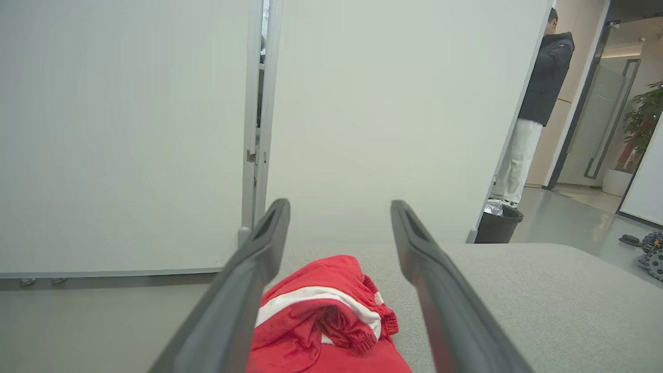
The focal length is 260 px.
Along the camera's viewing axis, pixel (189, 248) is 0.844 metres out.
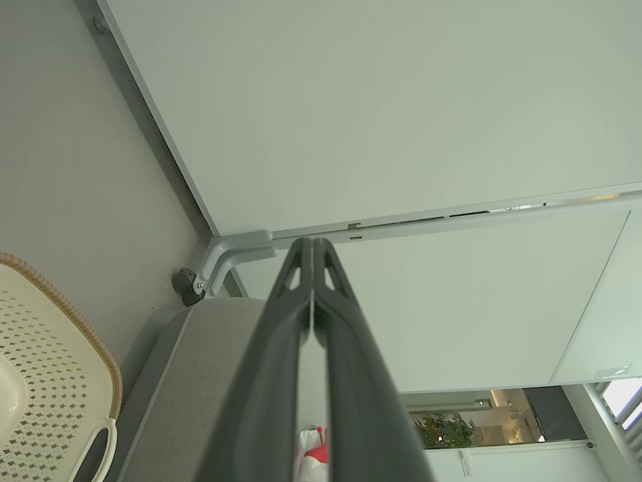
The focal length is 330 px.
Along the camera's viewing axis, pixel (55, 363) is 0.426 metres out.
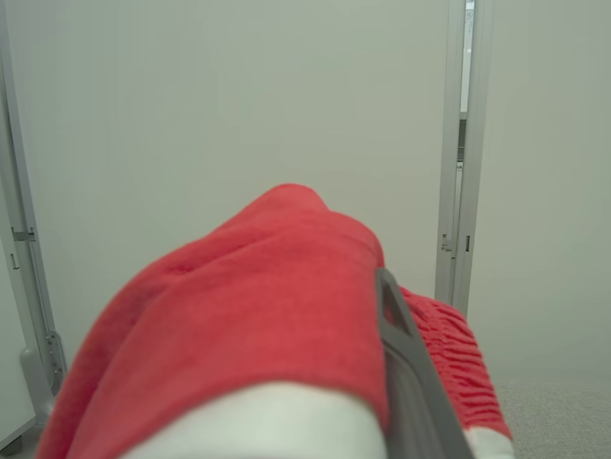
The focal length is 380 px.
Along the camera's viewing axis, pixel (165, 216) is 0.888 metres out.
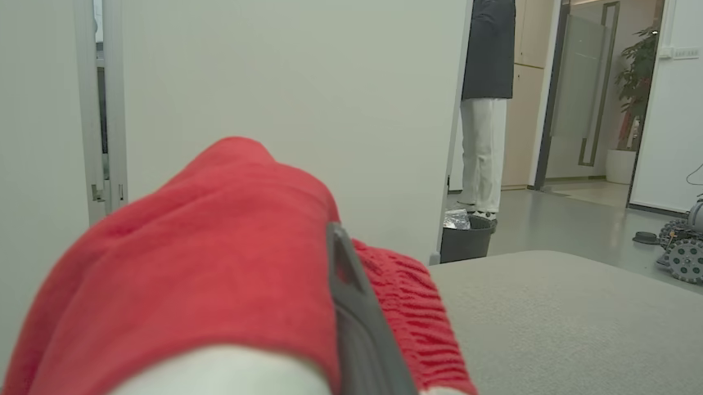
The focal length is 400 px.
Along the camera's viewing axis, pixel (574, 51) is 4.063 metres out.
